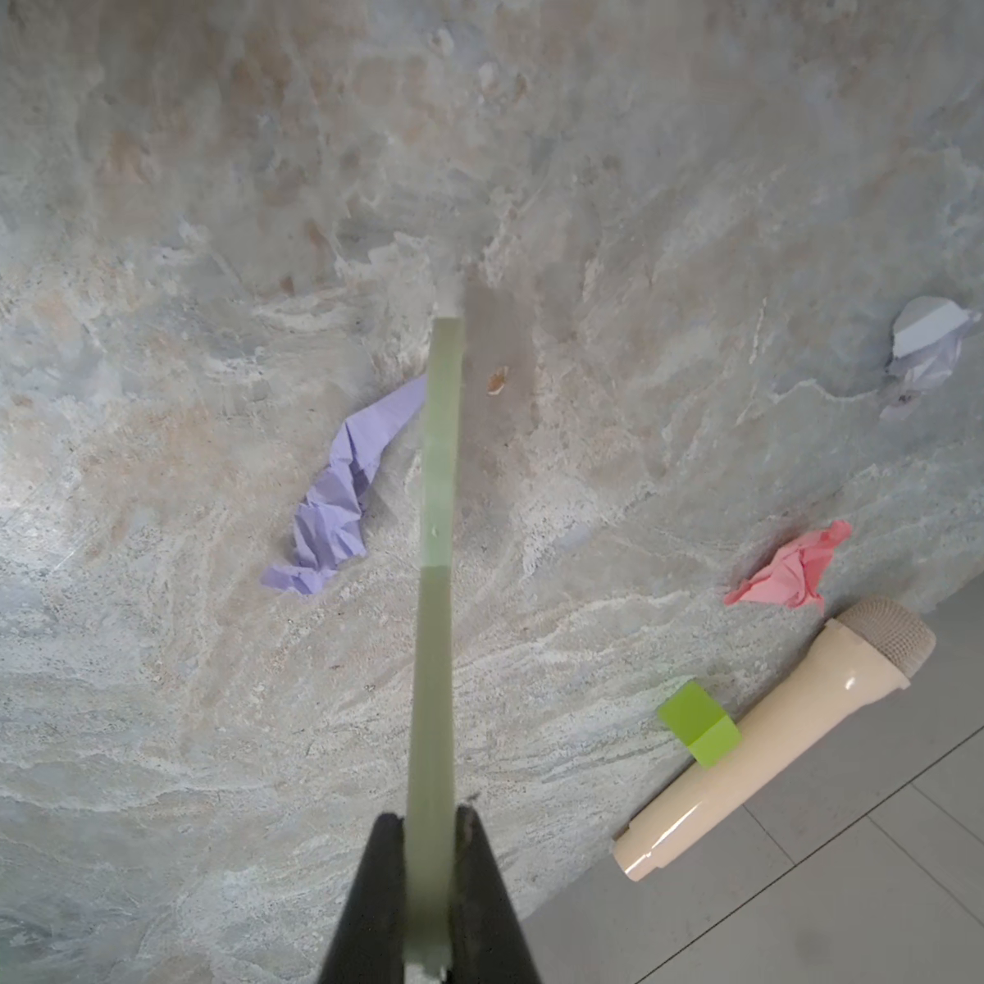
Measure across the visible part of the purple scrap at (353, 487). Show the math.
True span ≈ 9.4 cm
Edge pixels: (300, 593), (405, 384)
Span in pixels = sqrt((405 - 300)^2 + (593 - 384)^2) = 234 px
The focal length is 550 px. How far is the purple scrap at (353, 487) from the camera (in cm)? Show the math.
Distance from the camera = focal length * true span / span in pixels = 550 * 9.4 / 234 = 22.1 cm
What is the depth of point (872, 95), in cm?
21.7
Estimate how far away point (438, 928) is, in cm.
7.2
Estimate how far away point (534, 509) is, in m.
0.257
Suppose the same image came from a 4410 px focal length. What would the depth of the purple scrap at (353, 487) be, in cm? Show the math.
Distance from the camera = focal length * true span / span in pixels = 4410 * 9.4 / 234 = 177.2 cm
